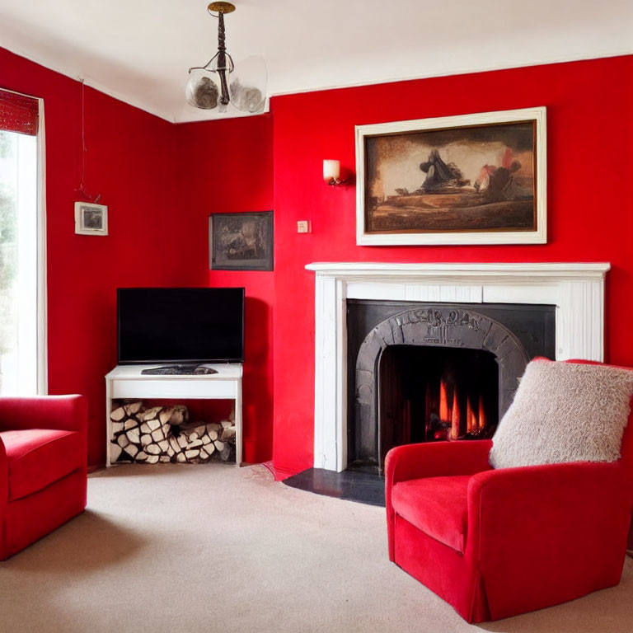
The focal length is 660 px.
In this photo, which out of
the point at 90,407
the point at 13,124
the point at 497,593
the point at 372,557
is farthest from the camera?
the point at 90,407

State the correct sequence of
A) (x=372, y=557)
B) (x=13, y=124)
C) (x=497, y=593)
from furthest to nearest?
1. (x=13, y=124)
2. (x=372, y=557)
3. (x=497, y=593)

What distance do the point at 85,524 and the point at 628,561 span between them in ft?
8.33

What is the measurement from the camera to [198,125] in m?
4.92

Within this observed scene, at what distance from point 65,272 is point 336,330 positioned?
169 centimetres

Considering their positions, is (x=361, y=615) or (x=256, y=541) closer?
(x=361, y=615)

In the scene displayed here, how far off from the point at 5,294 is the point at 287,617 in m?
2.48

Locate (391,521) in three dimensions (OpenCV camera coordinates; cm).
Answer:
(32, 87, 283)

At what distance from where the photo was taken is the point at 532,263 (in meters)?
3.49

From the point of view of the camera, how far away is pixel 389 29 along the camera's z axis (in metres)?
3.36

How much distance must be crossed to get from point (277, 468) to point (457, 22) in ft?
9.25

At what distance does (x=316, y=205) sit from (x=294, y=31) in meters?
1.06

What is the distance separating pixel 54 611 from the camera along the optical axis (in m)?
2.43

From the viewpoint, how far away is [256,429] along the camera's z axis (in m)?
4.79

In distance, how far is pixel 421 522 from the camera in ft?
8.40

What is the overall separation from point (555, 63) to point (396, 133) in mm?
903

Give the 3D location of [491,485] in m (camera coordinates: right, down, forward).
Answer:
(0.61, 0.58, 2.30)

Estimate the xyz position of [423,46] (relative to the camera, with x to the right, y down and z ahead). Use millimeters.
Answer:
(576, -1457, 3582)

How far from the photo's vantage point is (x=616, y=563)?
261 centimetres

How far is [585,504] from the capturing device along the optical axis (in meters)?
2.47

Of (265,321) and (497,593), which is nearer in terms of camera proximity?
(497,593)

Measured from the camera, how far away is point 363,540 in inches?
122

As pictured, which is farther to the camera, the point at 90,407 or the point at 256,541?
the point at 90,407
